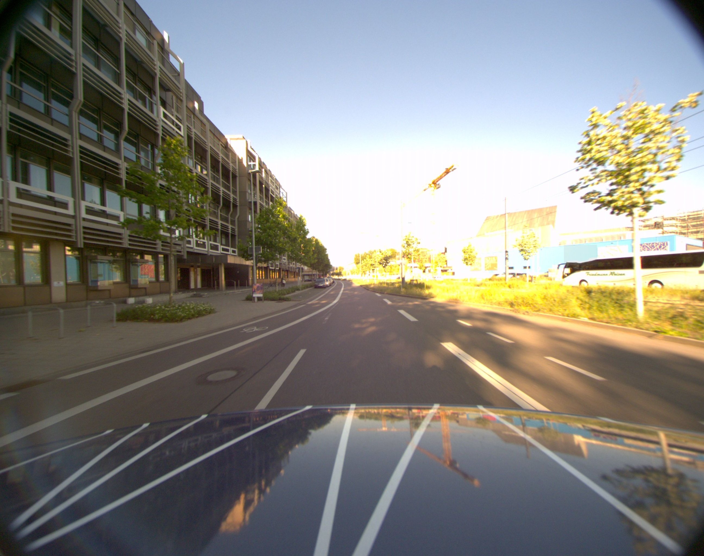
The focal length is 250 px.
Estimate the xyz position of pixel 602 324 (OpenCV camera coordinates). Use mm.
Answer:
(6887, 1211, 6830)

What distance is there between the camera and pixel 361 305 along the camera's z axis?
1510 cm

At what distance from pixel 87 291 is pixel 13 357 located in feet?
33.9

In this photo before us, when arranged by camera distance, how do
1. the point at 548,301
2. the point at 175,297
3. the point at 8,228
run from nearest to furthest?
1. the point at 548,301
2. the point at 8,228
3. the point at 175,297

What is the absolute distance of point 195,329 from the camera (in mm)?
8763

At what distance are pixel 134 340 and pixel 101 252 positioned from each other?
43.8 ft

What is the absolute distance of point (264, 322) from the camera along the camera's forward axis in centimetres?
1043

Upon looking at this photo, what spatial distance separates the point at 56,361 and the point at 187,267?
23.0 meters

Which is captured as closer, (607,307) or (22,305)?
(607,307)

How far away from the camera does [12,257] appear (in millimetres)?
10776

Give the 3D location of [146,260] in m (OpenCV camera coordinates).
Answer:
(-16.37, -1.59, 19.57)

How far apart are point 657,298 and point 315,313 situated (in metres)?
17.2

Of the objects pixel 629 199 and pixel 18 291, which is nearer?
pixel 629 199

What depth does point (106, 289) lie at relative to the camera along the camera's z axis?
14076mm

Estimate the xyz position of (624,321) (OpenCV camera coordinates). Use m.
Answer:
(7.59, 1.14, 6.94)

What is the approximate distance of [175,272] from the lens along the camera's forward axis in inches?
790

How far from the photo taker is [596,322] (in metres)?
6.94

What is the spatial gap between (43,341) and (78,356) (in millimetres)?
2596

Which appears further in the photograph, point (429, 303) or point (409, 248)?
point (409, 248)

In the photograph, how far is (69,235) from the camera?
38.7 ft

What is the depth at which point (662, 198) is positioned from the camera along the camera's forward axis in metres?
5.88

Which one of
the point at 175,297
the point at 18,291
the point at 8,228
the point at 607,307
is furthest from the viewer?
the point at 175,297

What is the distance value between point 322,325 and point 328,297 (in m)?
13.4
